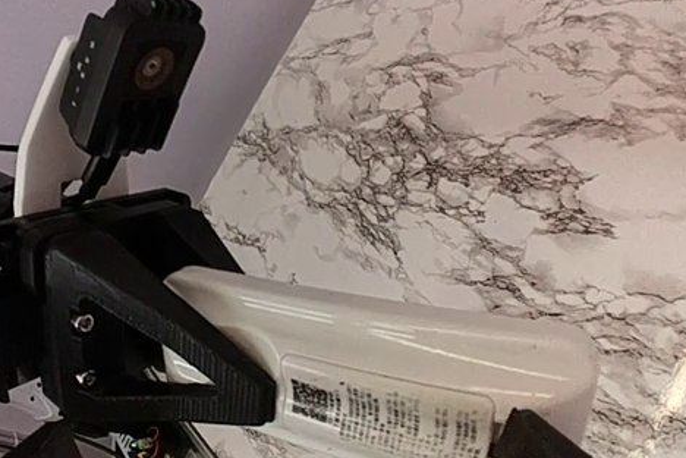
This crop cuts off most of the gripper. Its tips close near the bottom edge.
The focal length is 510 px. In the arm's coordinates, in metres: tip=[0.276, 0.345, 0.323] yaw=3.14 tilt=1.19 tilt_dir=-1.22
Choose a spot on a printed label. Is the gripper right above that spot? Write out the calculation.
Printed label: at (381, 414)
Going straight down, the gripper lands at: (374, 456)
Error right in the picture ≈ 0.006 m
Error up in the picture ≈ 0.010 m
Picture right, in the arm's axes = (cos(yaw), sin(yaw)) = (cos(3.14), sin(3.14)) = (-1.000, 0.002)
Picture up, in the arm's axes = (-sin(yaw), cos(yaw)) = (-0.002, -1.000)
Move = error right · picture right + error up · picture up = 0.006 · (-1.000, 0.002) + 0.010 · (-0.002, -1.000) = (-0.006, -0.010) m
Target = tip + move = (0.276, 0.345) + (-0.006, -0.010) = (0.270, 0.335) m
Distance to move = √((-0.006)² + (-0.010)²) = 0.012 m
Lined up (within 0.02 m)? 0.012 < 0.02, so yes
